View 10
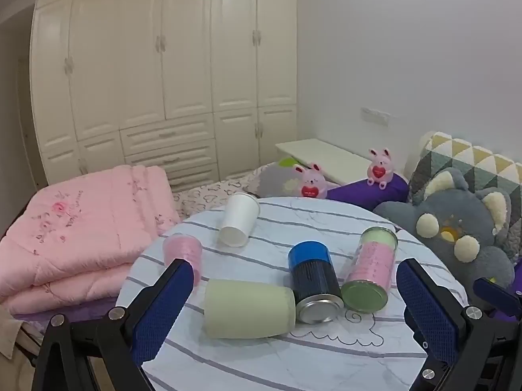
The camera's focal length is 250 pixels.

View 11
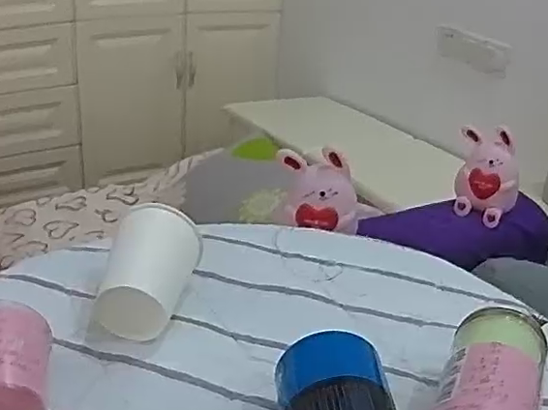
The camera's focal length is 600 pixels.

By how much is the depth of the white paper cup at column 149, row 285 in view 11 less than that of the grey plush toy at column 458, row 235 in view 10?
290 millimetres
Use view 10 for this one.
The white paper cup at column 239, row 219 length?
108 millimetres
